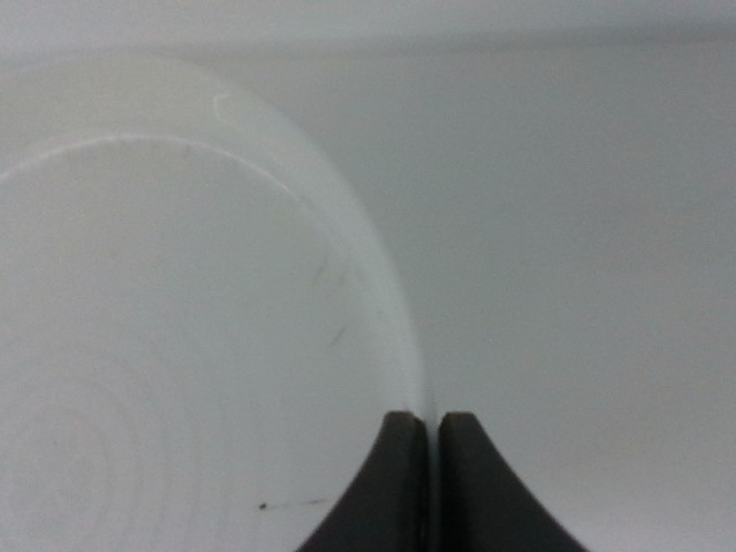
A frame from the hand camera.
Question: How long would a straight line from the spot at <134, 353> to point <465, 54> be? Answer in a sentence.
Answer: A string stretched from the spot at <134, 353> to point <465, 54> would measure 0.218 meters.

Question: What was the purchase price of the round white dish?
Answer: The photo cannot show that.

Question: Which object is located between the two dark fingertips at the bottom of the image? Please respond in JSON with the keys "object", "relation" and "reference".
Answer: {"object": "rim of the round white dish", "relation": "between", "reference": "dark gripper fingertips"}

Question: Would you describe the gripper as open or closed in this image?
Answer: Nearly closed, with a narrow gap.

